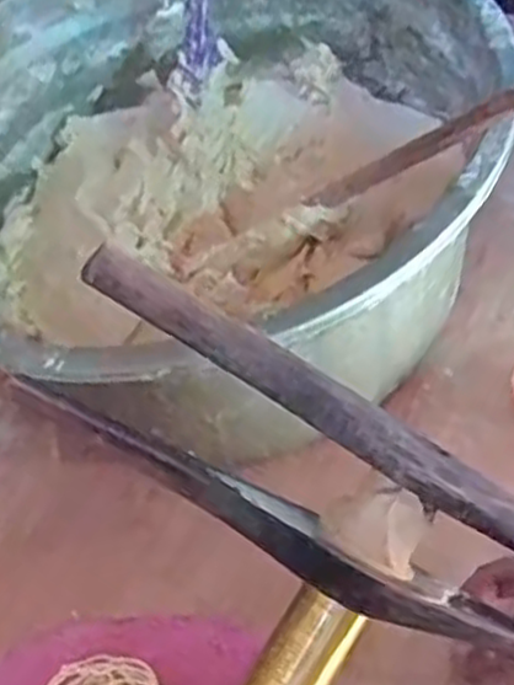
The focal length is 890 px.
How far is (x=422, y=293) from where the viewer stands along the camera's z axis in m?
0.538

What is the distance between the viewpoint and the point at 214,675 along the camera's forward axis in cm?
49.9

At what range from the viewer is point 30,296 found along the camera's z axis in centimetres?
66.9

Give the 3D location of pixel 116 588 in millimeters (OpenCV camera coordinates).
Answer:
(-89, 157, 565)

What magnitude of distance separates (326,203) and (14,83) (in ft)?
1.027

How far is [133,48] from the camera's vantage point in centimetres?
76.3

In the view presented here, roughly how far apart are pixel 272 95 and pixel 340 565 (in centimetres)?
46.4

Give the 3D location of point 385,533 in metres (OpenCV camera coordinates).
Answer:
(0.054, 0.080, 0.362)

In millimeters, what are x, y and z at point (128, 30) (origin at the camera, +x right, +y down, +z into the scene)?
(-100, -248, 759)

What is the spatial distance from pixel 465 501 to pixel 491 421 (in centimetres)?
24.2

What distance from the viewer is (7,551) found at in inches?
23.66

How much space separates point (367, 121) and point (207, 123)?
120 millimetres

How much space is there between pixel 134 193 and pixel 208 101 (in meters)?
0.090

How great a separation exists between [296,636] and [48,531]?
11.01 inches

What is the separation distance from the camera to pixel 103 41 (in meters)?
0.755

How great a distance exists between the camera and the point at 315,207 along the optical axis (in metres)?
0.547

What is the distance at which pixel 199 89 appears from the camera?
2.246ft

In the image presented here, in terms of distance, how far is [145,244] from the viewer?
642 millimetres
